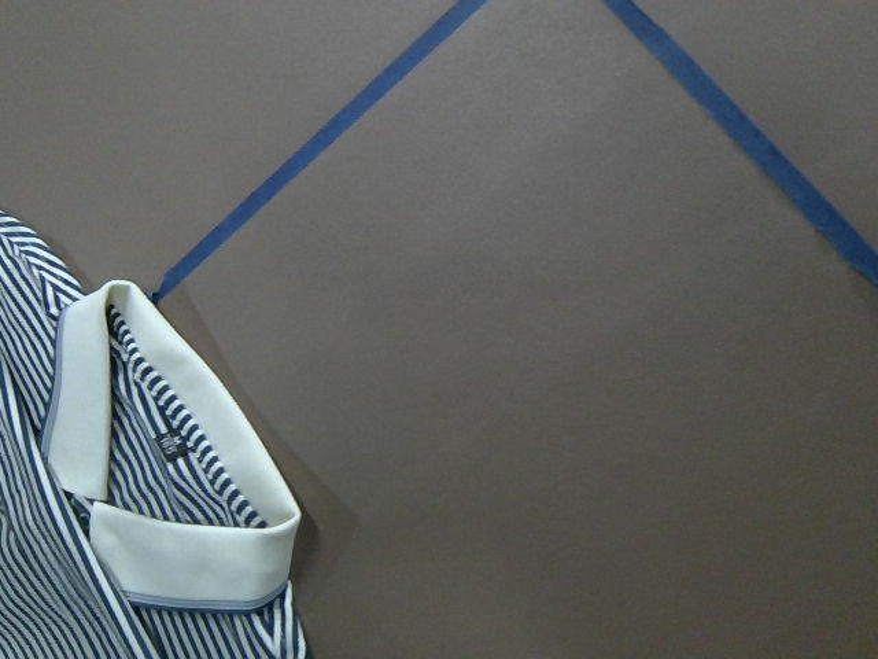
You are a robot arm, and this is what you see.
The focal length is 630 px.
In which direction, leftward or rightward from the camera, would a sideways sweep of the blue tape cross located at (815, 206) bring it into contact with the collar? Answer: leftward
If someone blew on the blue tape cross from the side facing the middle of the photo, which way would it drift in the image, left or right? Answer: right
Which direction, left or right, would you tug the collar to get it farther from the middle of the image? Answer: left
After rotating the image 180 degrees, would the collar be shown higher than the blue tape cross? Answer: yes
